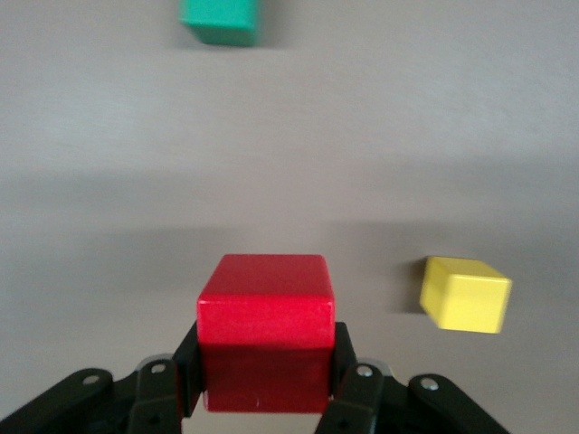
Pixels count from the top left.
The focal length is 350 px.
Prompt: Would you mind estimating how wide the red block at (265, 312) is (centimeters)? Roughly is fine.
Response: Roughly 5 cm.

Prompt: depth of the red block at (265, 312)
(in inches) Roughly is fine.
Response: Roughly 5 in.

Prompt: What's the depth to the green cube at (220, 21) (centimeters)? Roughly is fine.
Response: Roughly 25 cm.

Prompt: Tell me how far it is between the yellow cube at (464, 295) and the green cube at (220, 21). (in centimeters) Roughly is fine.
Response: Roughly 29 cm.

